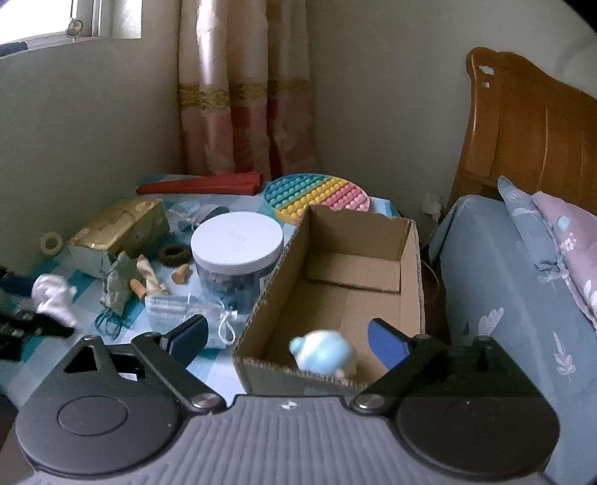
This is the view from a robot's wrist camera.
In the comparison between the point at 335,87 and the point at 314,206, the closer to the camera is the point at 314,206.
In the comparison between the point at 259,446 and the point at 200,257, the closer to the camera is the point at 259,446.
In the comparison between the point at 468,55 and the point at 494,283, the closer to the camera is the point at 494,283.
Measured in 3D, the distance from the point at 494,283 to the point at 335,87 is 92.6cm.
From the viewpoint of this photo, the point at 166,94 is 58.5cm away.
The Euclidean distance from the point at 259,446 to the point at 166,94 measures 77.6cm.
The point at 200,257 and the point at 468,55 sit about 117.5cm from each other.
